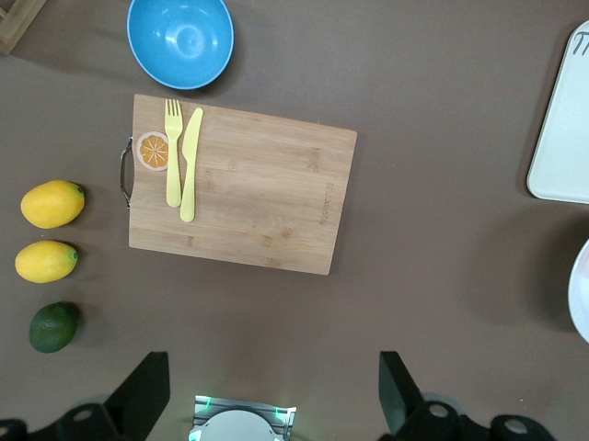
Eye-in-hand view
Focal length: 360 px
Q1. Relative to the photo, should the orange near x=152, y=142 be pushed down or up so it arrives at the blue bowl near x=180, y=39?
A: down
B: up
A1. B

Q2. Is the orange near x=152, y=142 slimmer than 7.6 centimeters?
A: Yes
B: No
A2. A

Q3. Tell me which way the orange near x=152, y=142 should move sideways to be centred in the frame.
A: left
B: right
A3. B

